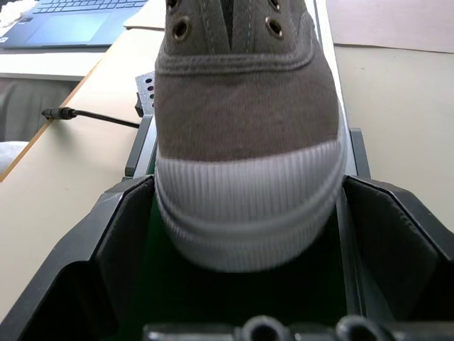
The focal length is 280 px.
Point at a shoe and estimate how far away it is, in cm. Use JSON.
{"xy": [251, 158], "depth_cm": 7.3}
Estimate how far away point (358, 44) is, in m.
0.265
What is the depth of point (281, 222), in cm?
7.7
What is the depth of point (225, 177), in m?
0.072
